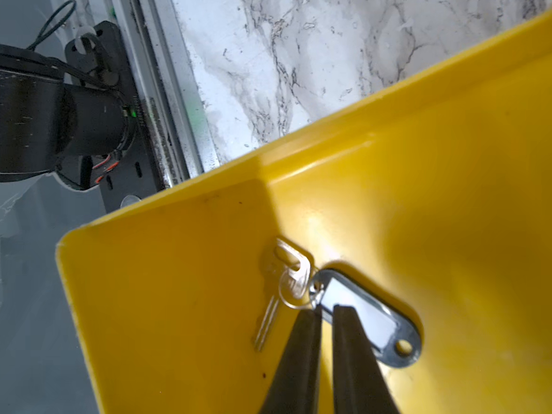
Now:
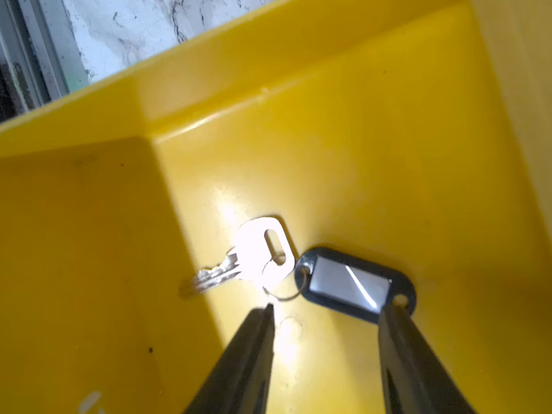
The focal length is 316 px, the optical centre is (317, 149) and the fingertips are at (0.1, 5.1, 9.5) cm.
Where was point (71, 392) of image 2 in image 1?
[205, 413]
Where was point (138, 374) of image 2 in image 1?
[257, 402]
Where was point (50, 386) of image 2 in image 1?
[193, 410]
